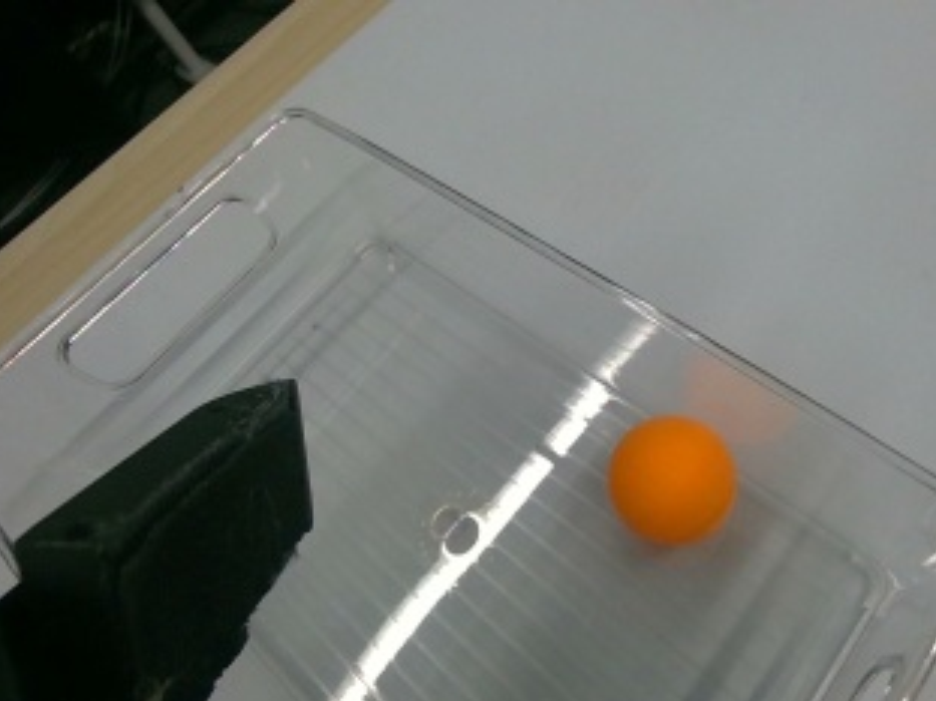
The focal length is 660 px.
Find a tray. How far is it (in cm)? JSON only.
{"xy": [383, 374], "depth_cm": 27.4}
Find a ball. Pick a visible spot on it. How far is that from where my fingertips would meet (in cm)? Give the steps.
Where the fingertips would meet: at (624, 404), depth ≈ 11.4 cm
Ball: at (669, 479), depth ≈ 19.4 cm
Ahead = object depth - fingertip depth = 19.4 - 11.4 = 8.0 cm
Right of the fingertips ≈ 2.0 cm
Down from the fingertips ≈ 2.8 cm
Total distance = √(ahead² + right² + down²) = √(8.0² + 2.0² + 2.8²) = 8.7 cm
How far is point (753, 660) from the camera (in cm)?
20.6
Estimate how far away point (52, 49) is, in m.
1.080
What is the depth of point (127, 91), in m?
1.522
